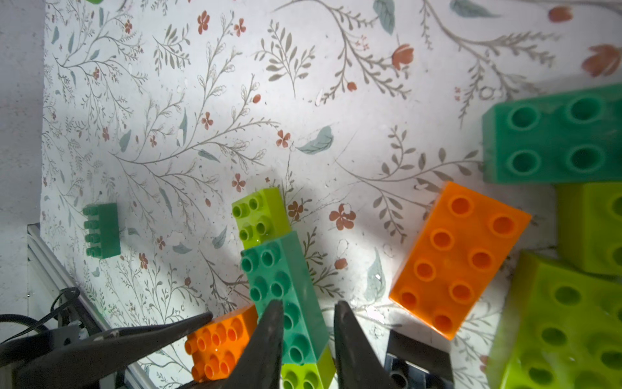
How far does the orange brick located at (474, 229) lie from the point of view of this shot? I need it in inches. Round it.
4 inches from the camera.
Depth reading at the lime green brick located at (260, 214)? I need it in inches. Round it.
Somewhere near 6 inches.
